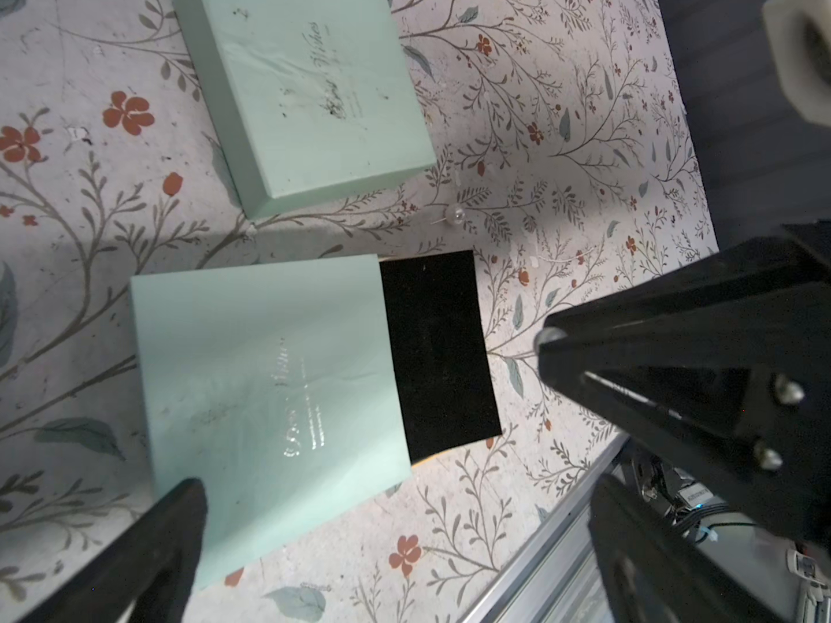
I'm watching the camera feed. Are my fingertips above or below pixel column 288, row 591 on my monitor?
above
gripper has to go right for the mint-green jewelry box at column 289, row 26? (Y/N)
N
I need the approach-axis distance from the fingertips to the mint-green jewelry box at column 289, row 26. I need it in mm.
125mm
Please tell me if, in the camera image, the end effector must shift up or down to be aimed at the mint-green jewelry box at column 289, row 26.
up
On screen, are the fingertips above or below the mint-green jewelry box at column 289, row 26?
below
